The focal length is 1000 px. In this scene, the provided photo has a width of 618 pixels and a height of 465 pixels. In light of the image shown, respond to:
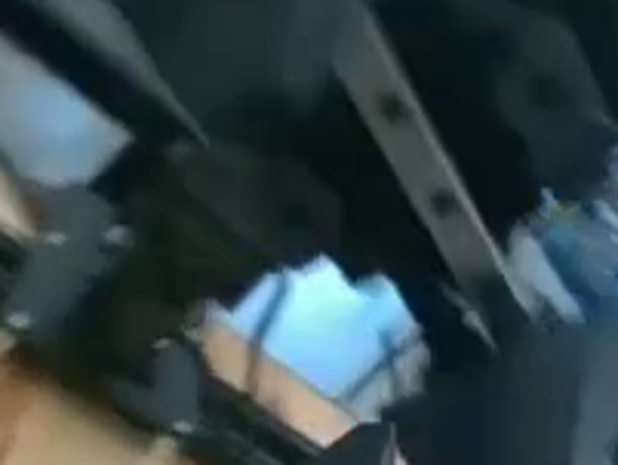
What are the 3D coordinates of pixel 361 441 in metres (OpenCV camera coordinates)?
(0.005, 0.021, 0.100)

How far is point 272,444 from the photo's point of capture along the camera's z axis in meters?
0.666

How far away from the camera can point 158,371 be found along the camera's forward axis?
24.09 inches

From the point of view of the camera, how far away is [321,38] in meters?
0.178

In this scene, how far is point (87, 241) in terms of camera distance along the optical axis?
2.184 feet

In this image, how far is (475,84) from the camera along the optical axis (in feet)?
0.687

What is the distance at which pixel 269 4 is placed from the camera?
17.6 cm

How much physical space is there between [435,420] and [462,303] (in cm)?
2.7

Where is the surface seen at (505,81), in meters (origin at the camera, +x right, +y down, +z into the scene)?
(0.042, -0.032, 0.209)

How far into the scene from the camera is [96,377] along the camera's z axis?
592 mm

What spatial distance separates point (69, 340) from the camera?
1.921ft

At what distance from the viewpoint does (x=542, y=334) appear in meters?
0.193

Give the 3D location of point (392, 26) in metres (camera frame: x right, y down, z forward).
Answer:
(0.018, -0.042, 0.208)
